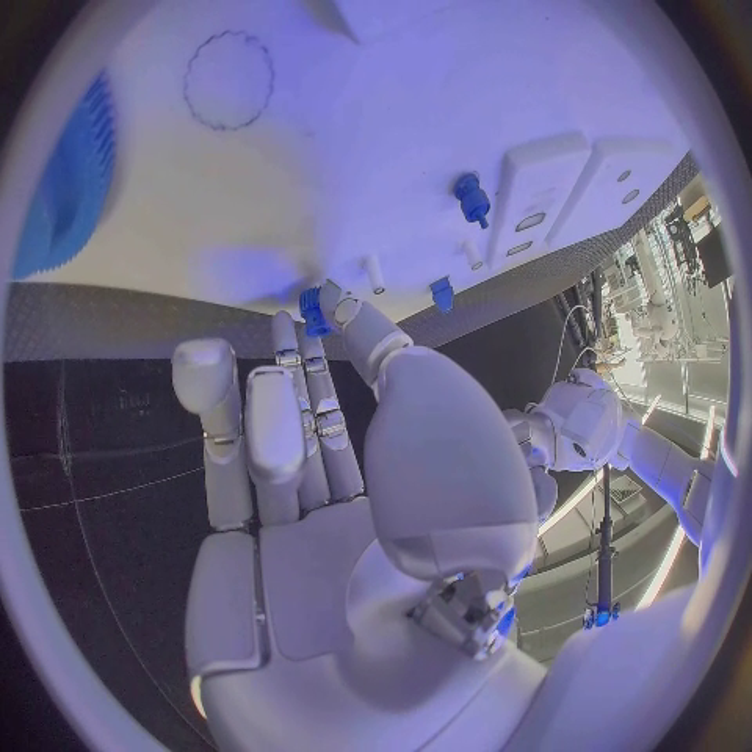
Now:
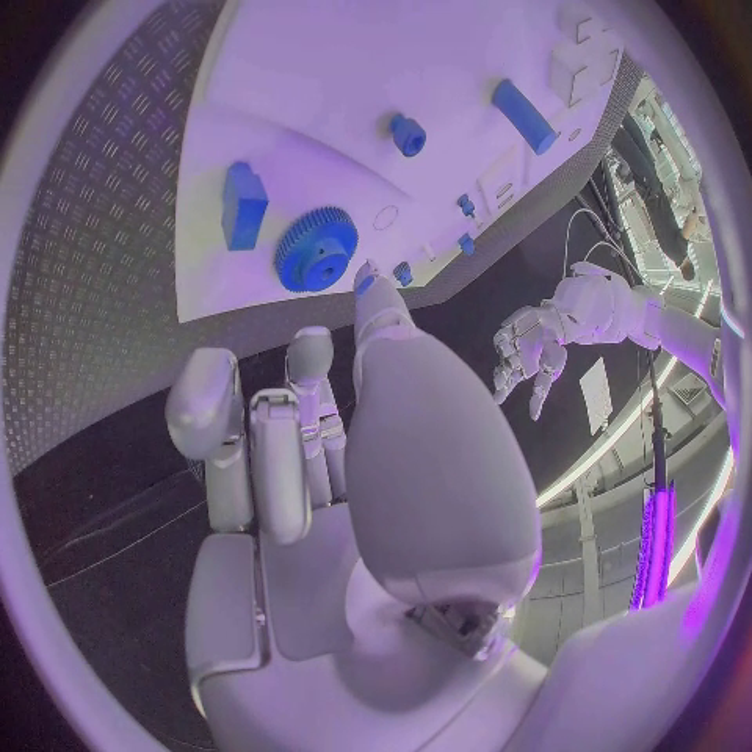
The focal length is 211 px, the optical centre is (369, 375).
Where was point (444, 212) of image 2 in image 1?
[423, 190]
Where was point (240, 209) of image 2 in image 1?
moved
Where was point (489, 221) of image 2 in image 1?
[480, 275]
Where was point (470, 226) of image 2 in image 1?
[455, 267]
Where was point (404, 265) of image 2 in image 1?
[321, 284]
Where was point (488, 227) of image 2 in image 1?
[473, 285]
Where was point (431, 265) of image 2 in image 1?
[380, 309]
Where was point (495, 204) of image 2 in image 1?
[508, 242]
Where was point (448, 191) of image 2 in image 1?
[448, 126]
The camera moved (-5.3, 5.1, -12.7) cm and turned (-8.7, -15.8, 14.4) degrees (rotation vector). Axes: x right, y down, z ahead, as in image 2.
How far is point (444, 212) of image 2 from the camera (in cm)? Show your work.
In image 1: (423, 190)
Lens distortion: too large to triangulate
Depth by eye ≈ 19.1 cm
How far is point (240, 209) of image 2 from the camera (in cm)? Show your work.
In image 1: it moved, so can't triangulate
Depth by eye ≈ 5.8 cm
